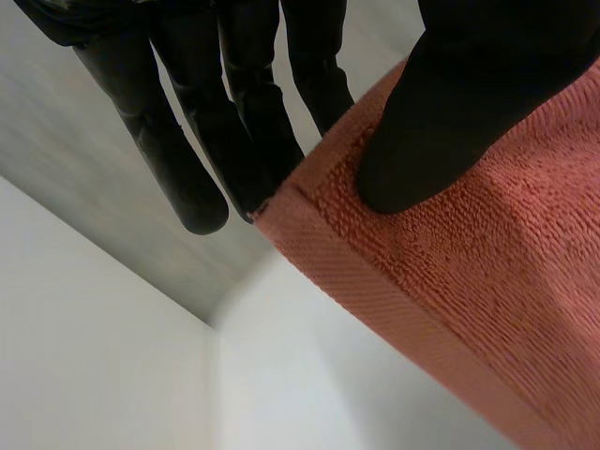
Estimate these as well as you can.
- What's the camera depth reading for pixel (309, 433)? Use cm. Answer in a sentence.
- The distance from the camera to pixel (309, 433) is 29.7 cm.
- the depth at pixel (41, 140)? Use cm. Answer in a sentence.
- From where the picture was taken, pixel (41, 140) is about 57.8 cm away.
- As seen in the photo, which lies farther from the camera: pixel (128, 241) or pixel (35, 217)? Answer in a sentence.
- Depth comparison of pixel (128, 241) and pixel (35, 217): the farther is pixel (128, 241).
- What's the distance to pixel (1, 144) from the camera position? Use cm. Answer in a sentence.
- In this image, the depth of pixel (1, 144) is roughly 56.4 cm.
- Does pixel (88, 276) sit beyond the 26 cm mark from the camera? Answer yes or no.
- yes
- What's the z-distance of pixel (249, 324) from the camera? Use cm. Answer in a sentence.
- The range from the camera to pixel (249, 324) is 48.4 cm.
